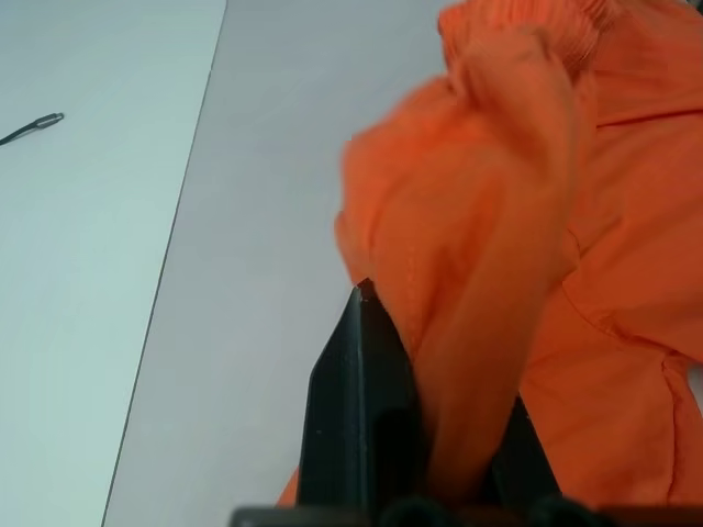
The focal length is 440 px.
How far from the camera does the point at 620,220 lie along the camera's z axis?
0.203 m

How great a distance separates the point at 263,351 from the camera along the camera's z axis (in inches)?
10.05

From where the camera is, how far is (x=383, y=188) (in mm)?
95

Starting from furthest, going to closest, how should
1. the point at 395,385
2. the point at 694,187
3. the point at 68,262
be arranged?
the point at 68,262
the point at 694,187
the point at 395,385

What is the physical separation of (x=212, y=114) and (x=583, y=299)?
329 millimetres

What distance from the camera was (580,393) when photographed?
0.175 meters

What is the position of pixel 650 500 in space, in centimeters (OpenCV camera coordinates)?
(10.7, 8.4, 15.1)

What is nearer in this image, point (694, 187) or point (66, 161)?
point (694, 187)

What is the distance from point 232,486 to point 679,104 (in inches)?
12.18

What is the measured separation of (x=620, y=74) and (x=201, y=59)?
36.9 cm

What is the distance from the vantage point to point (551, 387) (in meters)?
0.179

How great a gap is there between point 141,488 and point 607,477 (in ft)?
0.757

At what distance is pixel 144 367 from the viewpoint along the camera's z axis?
27.5 cm

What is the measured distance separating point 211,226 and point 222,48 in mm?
224

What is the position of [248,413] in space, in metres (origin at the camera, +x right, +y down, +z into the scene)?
(-0.055, 0.083, 0.241)

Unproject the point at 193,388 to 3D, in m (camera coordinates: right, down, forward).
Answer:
(-0.091, 0.074, 0.258)

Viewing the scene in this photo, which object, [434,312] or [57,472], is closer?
[434,312]

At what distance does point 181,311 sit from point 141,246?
76 mm

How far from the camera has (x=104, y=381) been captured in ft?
0.917

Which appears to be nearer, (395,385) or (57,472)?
(395,385)

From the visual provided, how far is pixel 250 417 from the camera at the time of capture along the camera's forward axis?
0.240 m

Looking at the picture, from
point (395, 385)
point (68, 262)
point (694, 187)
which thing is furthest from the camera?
point (68, 262)

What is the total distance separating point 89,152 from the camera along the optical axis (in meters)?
0.408
